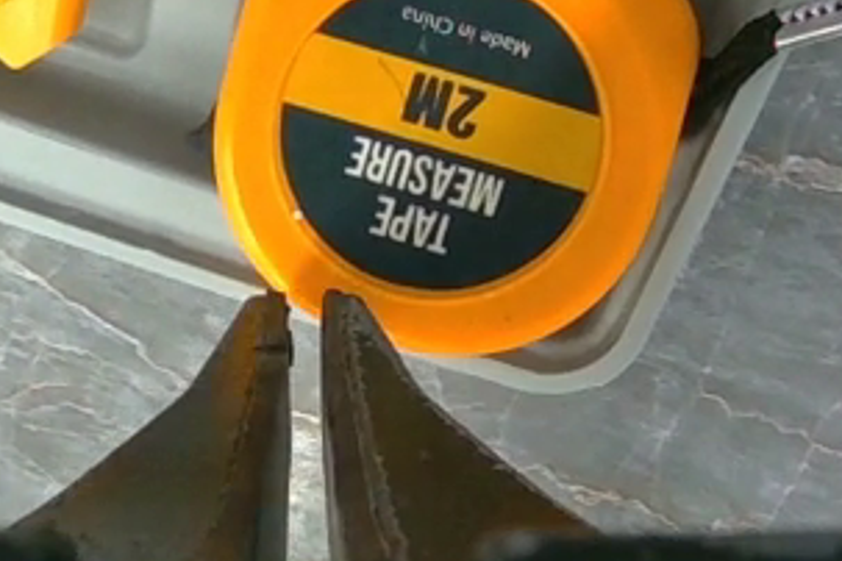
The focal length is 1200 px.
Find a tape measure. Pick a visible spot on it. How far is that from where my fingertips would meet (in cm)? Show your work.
Where the fingertips would meet: pixel (307, 317), depth ≈ 14.9 cm
Tape measure: pixel (465, 51), depth ≈ 15.1 cm
Forward = object depth - fingertip depth = 15.1 - 14.9 = 0.2 cm
Right of the fingertips ≈ 2.0 cm
Down from the fingertips ≈ -3.3 cm
Straight-line distance = √(forward² + right² + down²) = √(0.2² + 2.0² + (-3.3)²) = 3.9 cm
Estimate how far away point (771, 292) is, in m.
0.190
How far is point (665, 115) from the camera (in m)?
0.152
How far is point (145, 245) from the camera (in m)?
0.178
